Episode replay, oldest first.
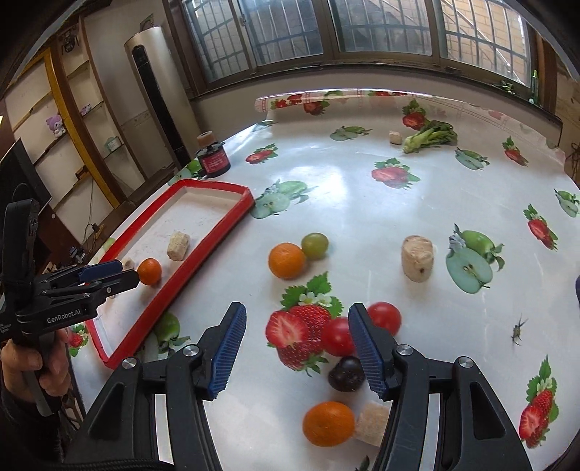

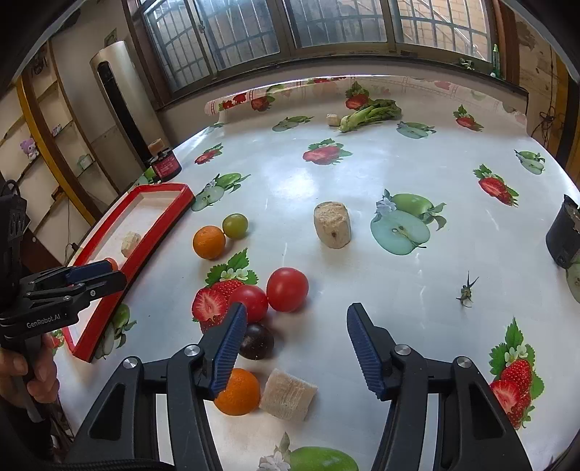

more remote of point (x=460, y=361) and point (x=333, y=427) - Point (x=333, y=427).
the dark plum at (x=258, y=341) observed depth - 141 millimeters.
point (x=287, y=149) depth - 353 millimeters.
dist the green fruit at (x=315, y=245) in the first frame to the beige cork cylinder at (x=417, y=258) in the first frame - 98 millimeters.
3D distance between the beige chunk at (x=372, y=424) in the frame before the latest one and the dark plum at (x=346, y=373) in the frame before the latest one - 42 millimeters.
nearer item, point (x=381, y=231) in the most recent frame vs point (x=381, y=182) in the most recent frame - Point (x=381, y=231) in the most recent frame.
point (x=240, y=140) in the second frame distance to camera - 438 millimeters.
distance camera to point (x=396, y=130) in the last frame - 335 millimeters.
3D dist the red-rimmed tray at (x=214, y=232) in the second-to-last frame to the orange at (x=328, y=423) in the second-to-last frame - 229 millimeters.
